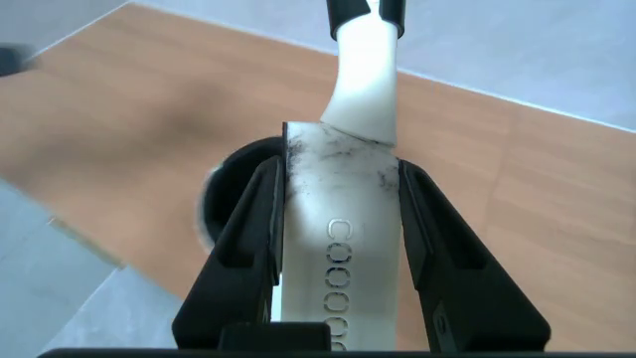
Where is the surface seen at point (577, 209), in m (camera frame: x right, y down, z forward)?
(0.399, 0.046, 0.489)

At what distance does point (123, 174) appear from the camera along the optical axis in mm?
592

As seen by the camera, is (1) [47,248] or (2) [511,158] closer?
(2) [511,158]

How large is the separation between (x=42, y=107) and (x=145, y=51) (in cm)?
28.2

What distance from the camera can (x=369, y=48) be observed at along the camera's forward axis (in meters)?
0.14

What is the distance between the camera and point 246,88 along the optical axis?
0.74m

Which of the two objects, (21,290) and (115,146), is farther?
(21,290)

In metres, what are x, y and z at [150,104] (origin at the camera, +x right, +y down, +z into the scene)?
(-0.374, -0.167, 0.724)

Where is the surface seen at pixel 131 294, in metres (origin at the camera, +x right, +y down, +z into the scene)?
(-0.737, 0.461, 1.277)

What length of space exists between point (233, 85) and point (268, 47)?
135 mm

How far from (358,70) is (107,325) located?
147.4 centimetres

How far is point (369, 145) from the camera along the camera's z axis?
133 mm

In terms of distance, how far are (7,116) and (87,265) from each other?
2.036ft

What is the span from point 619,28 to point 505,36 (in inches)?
5.42

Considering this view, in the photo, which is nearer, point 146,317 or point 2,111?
point 2,111

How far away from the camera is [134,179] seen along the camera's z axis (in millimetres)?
581

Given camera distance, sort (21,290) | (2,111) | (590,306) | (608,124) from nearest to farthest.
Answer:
1. (590,306)
2. (608,124)
3. (2,111)
4. (21,290)

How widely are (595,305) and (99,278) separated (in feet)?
4.74

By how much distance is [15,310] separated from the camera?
99.3 centimetres

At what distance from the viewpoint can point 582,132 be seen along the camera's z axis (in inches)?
21.35

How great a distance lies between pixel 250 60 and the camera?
783 millimetres

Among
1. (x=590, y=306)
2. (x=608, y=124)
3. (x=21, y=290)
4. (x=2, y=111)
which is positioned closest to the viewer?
(x=590, y=306)

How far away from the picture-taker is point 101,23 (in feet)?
2.99
